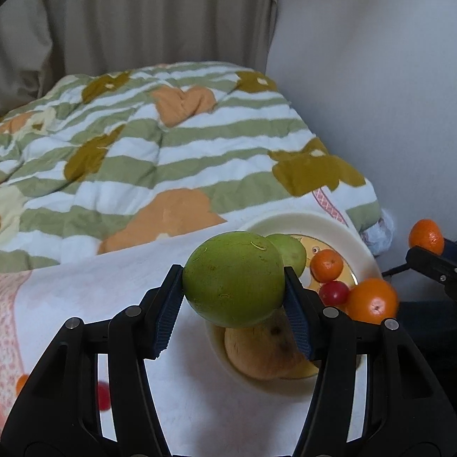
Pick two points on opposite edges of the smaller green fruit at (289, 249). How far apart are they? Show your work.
Real size ≈ 4.2 cm
Endpoints: (278, 233), (303, 270)
Size in pixels = √((303 − 278)² + (270 − 233)²) = 45 px
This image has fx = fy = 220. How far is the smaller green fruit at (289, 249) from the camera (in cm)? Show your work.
Depth = focal length × real size / size in pixels = 220 × 4.2 / 45 = 20.5 cm
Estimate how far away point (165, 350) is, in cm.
17.2
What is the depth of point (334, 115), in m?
0.716
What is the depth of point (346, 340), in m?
0.055
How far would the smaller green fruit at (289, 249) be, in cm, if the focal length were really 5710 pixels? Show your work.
Depth = focal length × real size / size in pixels = 5710 × 4.2 / 45 = 532.9 cm
